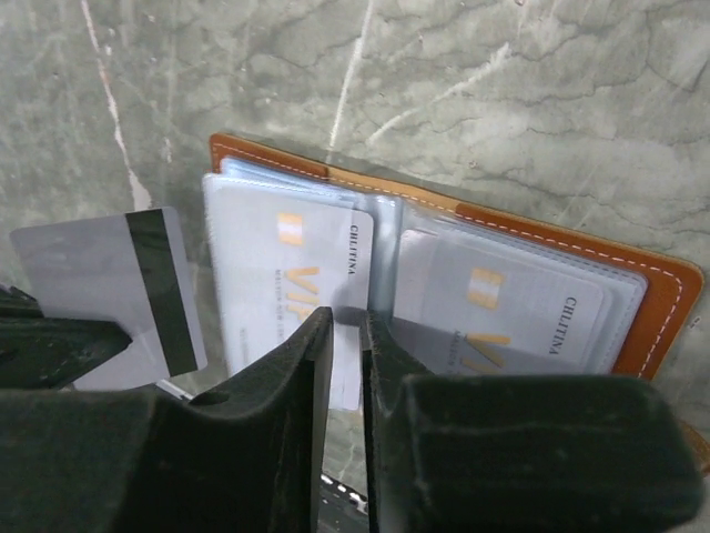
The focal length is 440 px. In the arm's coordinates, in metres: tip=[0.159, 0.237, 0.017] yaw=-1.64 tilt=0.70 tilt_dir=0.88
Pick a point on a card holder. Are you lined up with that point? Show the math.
Card holder: pixel (669, 282)
Spot straight below the gripper: (354, 312)
Offset right in the picture ≈ 0.083 m
Offset up in the picture ≈ 0.036 m
Picture right, in the arm's axes = (cos(yaw), sin(yaw)) = (cos(-1.64), sin(-1.64)) = (-0.069, -0.998)
Picture up, in the arm's axes = (-sin(yaw), cos(yaw)) = (0.998, -0.069)
Move = offset right × picture right + offset up × picture up = 0.083 × (-0.069, -0.998) + 0.036 × (0.998, -0.069) = (0.030, -0.085) m
Goal = tip + move = (0.159, 0.237) + (0.030, -0.085) = (0.189, 0.152) m
Length of the move = √(0.030² + (-0.085)²) = 0.090 m
Lined up (within 0.02 m)? 0.090 ≥ 0.02, so no
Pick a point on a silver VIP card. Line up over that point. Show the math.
Silver VIP card: pixel (117, 269)
Spot straight below the gripper: (354, 312)
Offset right in the picture ≈ -0.087 m
Offset up in the picture ≈ 0.006 m
Picture right, in the arm's axes = (cos(yaw), sin(yaw)) = (cos(-1.64), sin(-1.64)) = (-0.069, -0.998)
Picture up, in the arm's axes = (-sin(yaw), cos(yaw)) = (0.998, -0.069)
Move = offset right × picture right + offset up × picture up = -0.087 × (-0.069, -0.998) + 0.006 × (0.998, -0.069) = (0.012, 0.086) m
Goal = tip + move = (0.159, 0.237) + (0.012, 0.086) = (0.171, 0.323) m
Length of the move = √(0.012² + 0.086²) = 0.087 m
Lined up before moving (within 0.02 m)? 0.087 ≥ 0.02, so no
